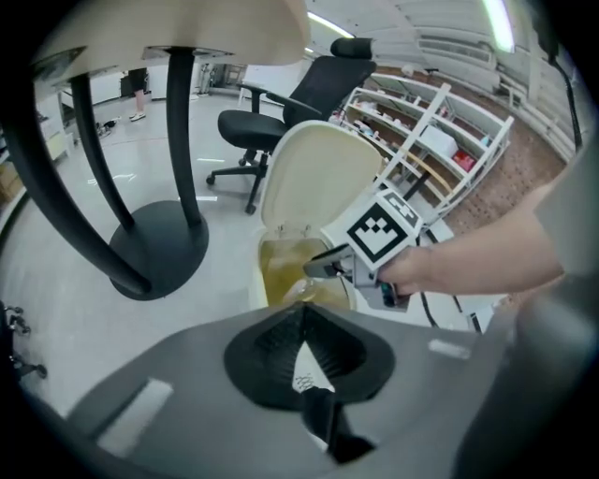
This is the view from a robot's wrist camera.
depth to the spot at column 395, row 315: 71.0 cm
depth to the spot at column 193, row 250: 54.0 cm
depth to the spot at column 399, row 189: 198.5 cm
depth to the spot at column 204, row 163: 93.8 cm
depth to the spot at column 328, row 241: 33.4 cm
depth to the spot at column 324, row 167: 20.3 cm
